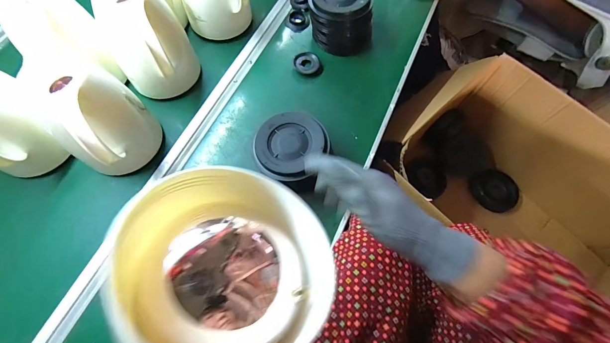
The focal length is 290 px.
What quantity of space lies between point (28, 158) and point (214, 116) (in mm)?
320

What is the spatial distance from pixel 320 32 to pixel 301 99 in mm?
175

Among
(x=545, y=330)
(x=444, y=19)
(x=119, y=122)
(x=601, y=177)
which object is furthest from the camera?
(x=444, y=19)

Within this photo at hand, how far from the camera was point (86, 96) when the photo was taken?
0.417m

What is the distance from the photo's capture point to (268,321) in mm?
219

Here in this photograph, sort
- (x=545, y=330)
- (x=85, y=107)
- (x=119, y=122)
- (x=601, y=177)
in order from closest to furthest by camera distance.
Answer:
1. (x=545, y=330)
2. (x=85, y=107)
3. (x=119, y=122)
4. (x=601, y=177)

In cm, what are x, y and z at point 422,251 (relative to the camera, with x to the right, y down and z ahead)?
(11.2, 7.7, 27.9)

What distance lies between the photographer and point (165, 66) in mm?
517

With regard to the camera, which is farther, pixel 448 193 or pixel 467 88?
pixel 448 193

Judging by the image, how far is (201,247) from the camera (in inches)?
9.39

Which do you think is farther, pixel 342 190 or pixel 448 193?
pixel 448 193

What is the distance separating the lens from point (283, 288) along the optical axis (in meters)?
0.235

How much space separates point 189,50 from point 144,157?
245 millimetres

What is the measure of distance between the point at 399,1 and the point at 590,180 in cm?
74.5

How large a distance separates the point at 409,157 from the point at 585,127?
0.438 meters

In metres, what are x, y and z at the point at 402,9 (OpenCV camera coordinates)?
(0.276, -0.461, 0.832)

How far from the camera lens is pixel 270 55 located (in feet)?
2.251

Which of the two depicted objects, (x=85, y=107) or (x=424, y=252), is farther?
(x=85, y=107)

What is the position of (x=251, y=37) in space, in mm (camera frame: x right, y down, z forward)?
(-130, -326, 713)

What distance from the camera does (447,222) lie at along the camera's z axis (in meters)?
0.612

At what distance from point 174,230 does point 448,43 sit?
1.305m

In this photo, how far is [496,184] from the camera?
3.167ft

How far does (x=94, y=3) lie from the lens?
0.484 m
